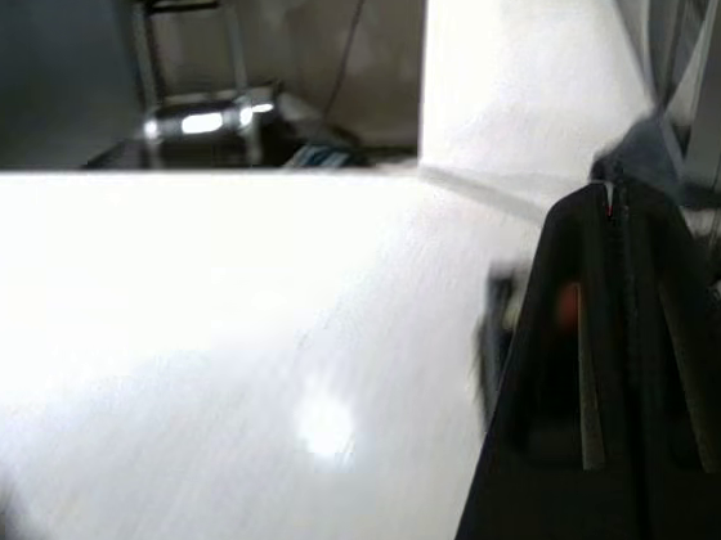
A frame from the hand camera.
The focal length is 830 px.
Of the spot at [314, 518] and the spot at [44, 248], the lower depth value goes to the spot at [314, 518].
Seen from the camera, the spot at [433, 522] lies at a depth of 0.479 m.
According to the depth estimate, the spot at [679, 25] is 0.626 m from the camera.
